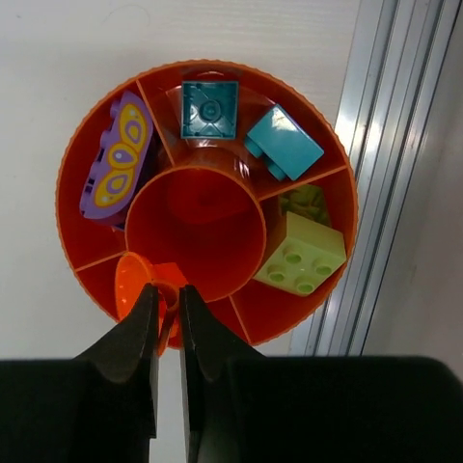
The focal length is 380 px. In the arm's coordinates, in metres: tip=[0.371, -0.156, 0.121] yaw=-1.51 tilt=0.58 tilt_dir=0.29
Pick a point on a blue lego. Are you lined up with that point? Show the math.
Blue lego: pixel (276, 137)
Where the gripper would land: (169, 291)
Gap right in the image ≈ 0.043 m
Gap up in the image ≈ 0.057 m
Image right, in the arm's axes = (cos(yaw), sin(yaw)) = (cos(-1.51), sin(-1.51)) = (0.061, -0.998)
Image up, in the arm's axes = (-sin(yaw), cos(yaw)) = (0.998, 0.061)
Move = gap right × image right + gap up × image up = 0.043 × (0.061, -0.998) + 0.057 × (0.998, 0.061) = (0.060, -0.039) m
Goal = tip + move = (0.371, -0.156) + (0.060, -0.039) = (0.431, -0.195) m
Length of the move = √(0.060² + (-0.039)²) = 0.072 m
Lined up (within 0.02 m)? 0.072 ≥ 0.02, so no
